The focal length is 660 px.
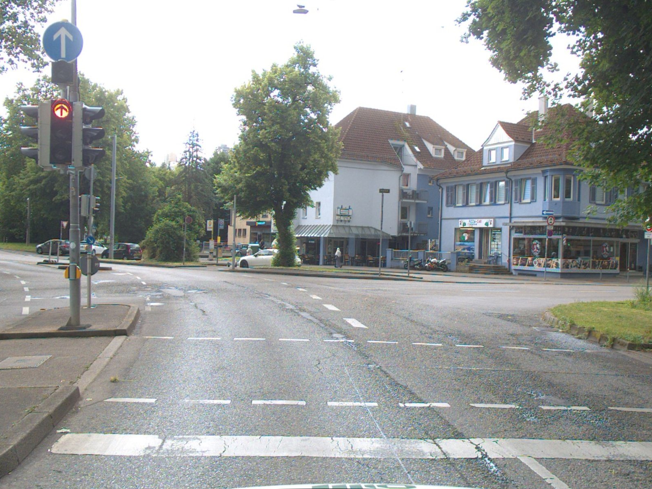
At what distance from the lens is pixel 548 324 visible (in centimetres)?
1424

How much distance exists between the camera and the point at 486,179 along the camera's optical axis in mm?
50096

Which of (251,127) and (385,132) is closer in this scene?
(251,127)

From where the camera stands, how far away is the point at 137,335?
34.5 ft

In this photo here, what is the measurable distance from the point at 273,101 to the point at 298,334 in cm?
2392

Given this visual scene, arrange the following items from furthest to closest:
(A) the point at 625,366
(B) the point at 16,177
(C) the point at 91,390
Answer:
(B) the point at 16,177 > (A) the point at 625,366 > (C) the point at 91,390

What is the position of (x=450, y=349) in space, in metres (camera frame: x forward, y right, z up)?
(9.79, 1.85, -1.49)

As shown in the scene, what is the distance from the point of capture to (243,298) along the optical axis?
17.7 meters

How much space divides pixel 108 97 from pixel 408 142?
108 ft

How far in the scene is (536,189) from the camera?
45501 millimetres

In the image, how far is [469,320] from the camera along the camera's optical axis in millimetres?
14300

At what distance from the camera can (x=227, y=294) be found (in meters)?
19.1

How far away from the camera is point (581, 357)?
31.9 feet

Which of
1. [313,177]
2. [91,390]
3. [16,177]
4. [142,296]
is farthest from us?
[16,177]

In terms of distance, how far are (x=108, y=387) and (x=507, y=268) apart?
43.9 m

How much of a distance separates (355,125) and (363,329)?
167 feet

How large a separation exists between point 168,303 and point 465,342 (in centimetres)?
811

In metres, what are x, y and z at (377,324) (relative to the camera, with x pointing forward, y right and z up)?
(12.58, 0.99, -1.47)

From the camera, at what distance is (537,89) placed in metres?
16.4

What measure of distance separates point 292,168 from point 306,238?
2895cm

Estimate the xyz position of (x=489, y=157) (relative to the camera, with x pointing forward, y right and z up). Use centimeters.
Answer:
(5043, 1257, 636)

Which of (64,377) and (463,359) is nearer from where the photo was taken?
(64,377)

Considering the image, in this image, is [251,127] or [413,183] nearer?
[251,127]
